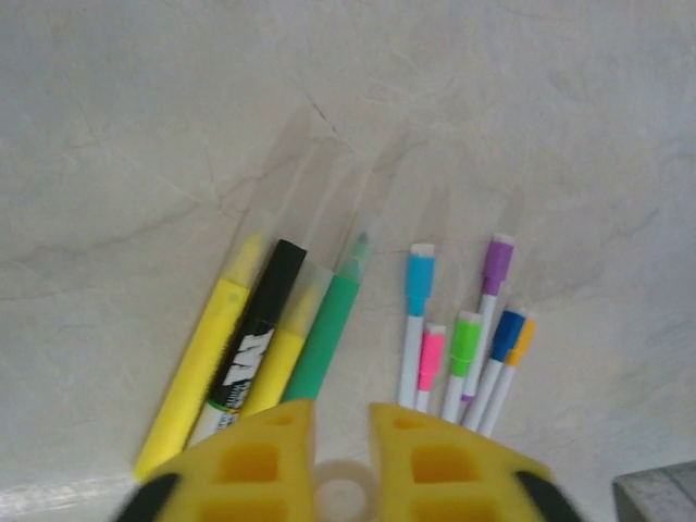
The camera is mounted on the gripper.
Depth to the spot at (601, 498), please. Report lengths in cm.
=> Roughly 40.5 centimetres.
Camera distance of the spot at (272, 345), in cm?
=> Roughly 20.4 centimetres.
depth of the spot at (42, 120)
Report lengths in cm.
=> Roughly 15.6 centimetres.
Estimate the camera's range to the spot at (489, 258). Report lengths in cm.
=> Roughly 27.8 centimetres.
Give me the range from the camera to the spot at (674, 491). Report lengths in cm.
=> Roughly 8.6 centimetres.
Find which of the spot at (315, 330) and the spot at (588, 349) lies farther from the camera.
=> The spot at (588, 349).
